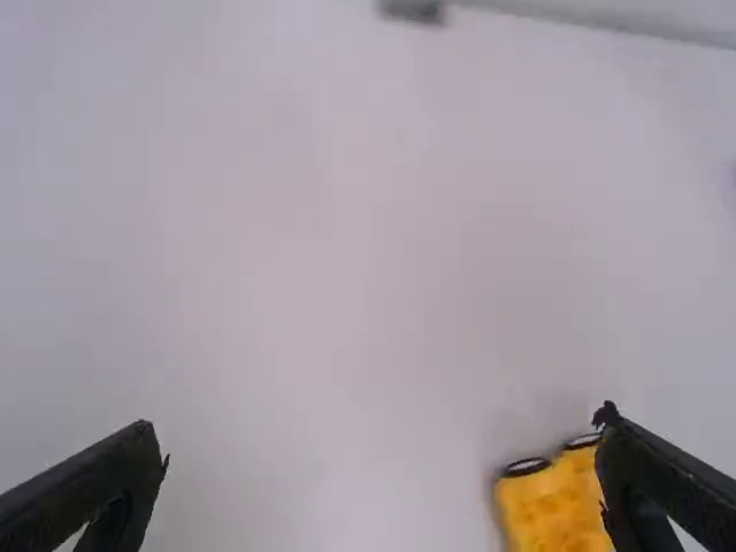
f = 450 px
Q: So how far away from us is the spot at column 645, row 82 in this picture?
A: 49.3 cm or so.
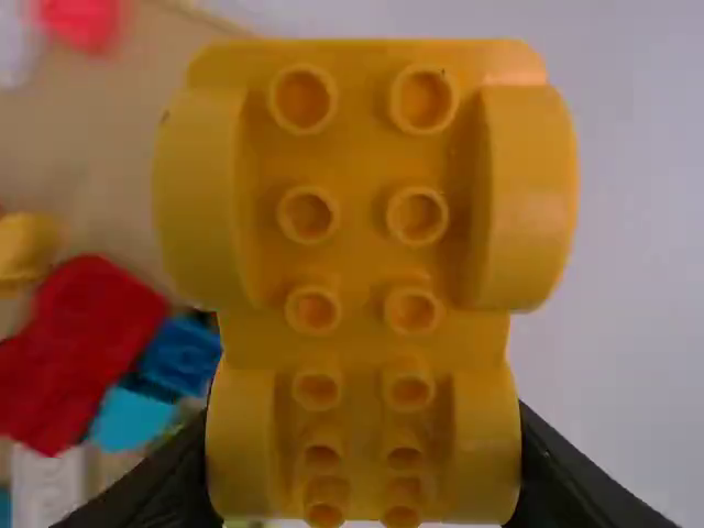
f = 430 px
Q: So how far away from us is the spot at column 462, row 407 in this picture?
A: 7.5 cm or so.
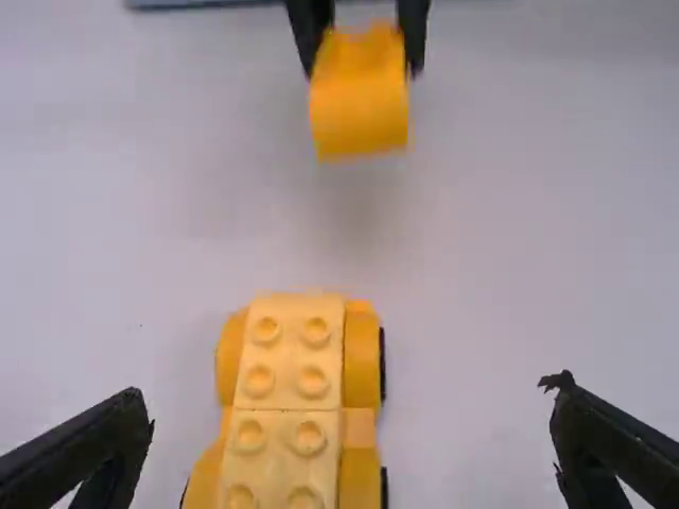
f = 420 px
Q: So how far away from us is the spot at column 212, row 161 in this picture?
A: 24.7 cm or so.
